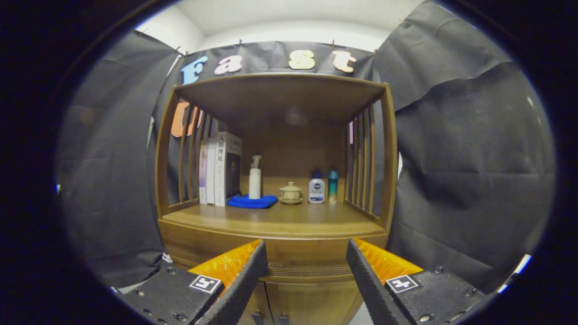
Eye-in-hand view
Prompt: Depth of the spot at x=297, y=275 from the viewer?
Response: 29.8 cm, roughly.

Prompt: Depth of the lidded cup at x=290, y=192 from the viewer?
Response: 66.9 cm, roughly.

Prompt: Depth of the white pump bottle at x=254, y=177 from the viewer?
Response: 68.2 cm, roughly.

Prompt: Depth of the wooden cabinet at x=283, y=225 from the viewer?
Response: 38.5 cm, roughly.

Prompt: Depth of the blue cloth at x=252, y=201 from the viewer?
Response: 58.1 cm, roughly.

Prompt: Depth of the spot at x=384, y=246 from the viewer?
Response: 28.9 cm, roughly.

